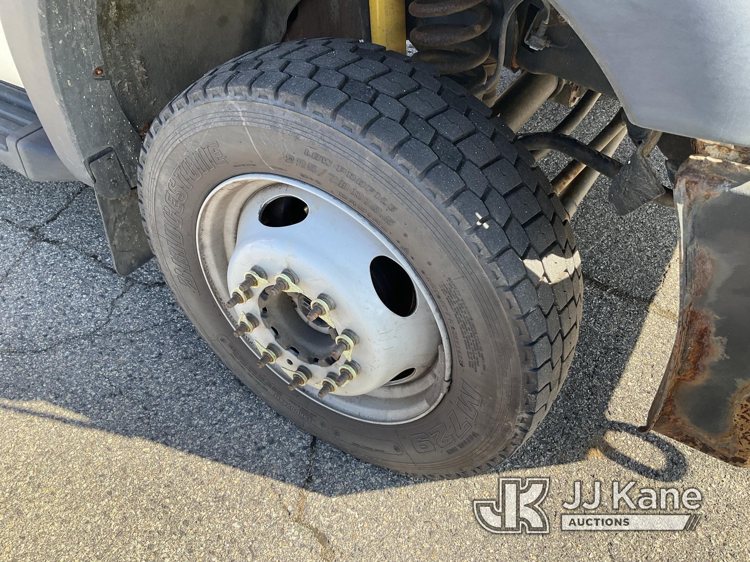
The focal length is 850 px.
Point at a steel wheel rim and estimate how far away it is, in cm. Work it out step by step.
Pixel: (231, 259)
Endpoints: (213, 189), (436, 403)
Span in pixels = √((436 - 213)² + (403 - 189)²) = 309 px
Physical span ≈ 54.8 cm
Depth = focal length · physical span / span in pixels = 850 · 54.8 / 309 = 150.7 cm
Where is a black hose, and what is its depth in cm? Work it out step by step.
Pixel: (571, 150)
Endpoints: (518, 135), (620, 168)
Span in pixels = √((620 - 518)² + (168 - 135)²) = 107 px
Physical span ≈ 18.8 cm
Depth = focal length · physical span / span in pixels = 850 · 18.8 / 107 = 149.3 cm
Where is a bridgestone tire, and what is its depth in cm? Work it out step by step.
Pixel: (411, 204)
Endpoints: (216, 69), (555, 392)
Span in pixels = √((555 - 216)² + (392 - 69)²) = 468 px
Physical span ≈ 71.9 cm
Depth = focal length · physical span / span in pixels = 850 · 71.9 / 468 = 130.6 cm
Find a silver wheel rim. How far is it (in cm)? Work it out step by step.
Pixel: (340, 281)
Endpoints: (214, 189), (437, 403)
Span in pixels = √((437 - 214)² + (403 - 189)²) = 309 px
Physical span ≈ 52.6 cm
Depth = focal length · physical span / span in pixels = 850 · 52.6 / 309 = 144.7 cm
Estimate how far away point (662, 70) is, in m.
1.050
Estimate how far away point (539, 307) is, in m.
1.276
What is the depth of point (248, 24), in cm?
169.0
